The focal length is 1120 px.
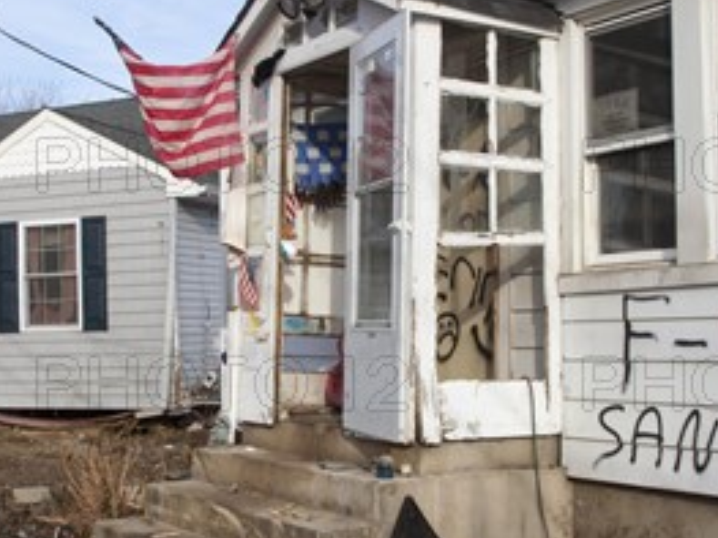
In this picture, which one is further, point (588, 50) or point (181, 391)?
point (181, 391)

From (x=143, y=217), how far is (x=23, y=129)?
86.1 inches

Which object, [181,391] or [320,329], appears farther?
[181,391]

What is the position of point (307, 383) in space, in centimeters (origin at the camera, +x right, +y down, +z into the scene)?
(-36, 78, 760)

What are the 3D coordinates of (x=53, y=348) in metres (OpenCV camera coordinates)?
(-4.02, 1.04, 14.54)

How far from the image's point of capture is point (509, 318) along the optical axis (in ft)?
21.6

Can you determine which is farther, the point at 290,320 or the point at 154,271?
the point at 154,271

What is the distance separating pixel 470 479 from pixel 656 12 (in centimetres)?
269

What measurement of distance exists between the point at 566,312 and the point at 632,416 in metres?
0.69

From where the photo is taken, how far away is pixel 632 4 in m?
6.15

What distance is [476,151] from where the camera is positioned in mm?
6390

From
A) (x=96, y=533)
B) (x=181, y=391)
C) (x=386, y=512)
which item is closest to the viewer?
(x=386, y=512)

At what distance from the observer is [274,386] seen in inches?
282

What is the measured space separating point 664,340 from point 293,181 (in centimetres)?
279

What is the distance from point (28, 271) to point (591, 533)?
10302 millimetres

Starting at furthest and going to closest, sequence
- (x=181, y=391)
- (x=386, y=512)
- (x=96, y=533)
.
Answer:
(x=181, y=391)
(x=96, y=533)
(x=386, y=512)

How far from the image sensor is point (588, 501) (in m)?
6.25

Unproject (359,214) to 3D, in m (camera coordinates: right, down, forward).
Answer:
(0.00, -0.32, 6.47)

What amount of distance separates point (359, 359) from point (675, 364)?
5.51ft

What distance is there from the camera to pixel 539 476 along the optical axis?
20.4 ft

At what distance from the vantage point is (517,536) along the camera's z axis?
6.08 meters

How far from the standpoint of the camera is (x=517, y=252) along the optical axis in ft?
21.5

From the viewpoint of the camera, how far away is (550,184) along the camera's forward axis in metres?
6.37
